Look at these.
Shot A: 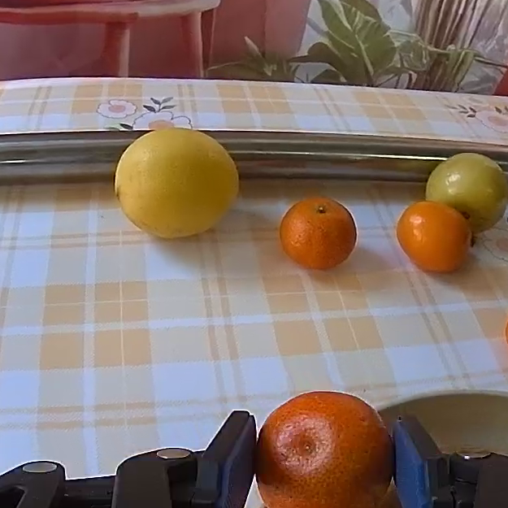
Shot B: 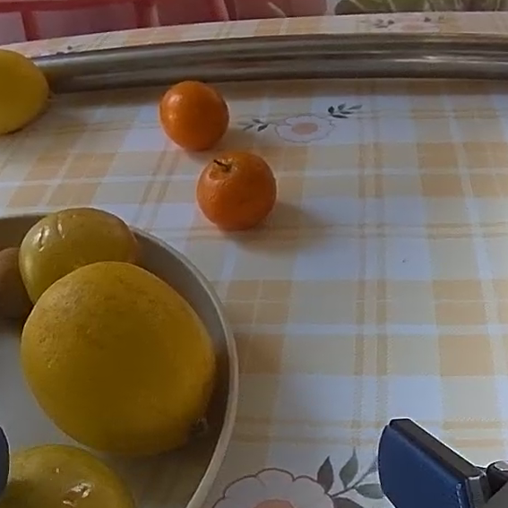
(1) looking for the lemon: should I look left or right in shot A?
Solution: left
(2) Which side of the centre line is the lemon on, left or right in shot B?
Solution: left
